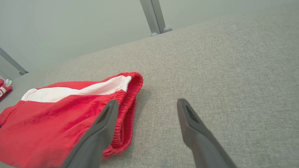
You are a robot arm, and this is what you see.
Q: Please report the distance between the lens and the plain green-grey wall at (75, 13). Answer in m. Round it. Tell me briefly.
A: The plain green-grey wall at (75, 13) has a depth from the camera of 0.64 m.
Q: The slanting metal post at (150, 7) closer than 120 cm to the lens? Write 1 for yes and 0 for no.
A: 1
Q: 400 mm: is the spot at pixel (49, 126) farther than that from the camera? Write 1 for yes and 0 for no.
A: 0
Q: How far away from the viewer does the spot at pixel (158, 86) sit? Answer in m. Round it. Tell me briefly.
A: The depth of the spot at pixel (158, 86) is 0.22 m.
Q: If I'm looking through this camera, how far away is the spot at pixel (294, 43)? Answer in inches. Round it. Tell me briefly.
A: Along the camera's viewing axis, the spot at pixel (294, 43) is 8 in out.
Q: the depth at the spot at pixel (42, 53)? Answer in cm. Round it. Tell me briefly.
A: The spot at pixel (42, 53) has a depth from the camera of 83 cm.
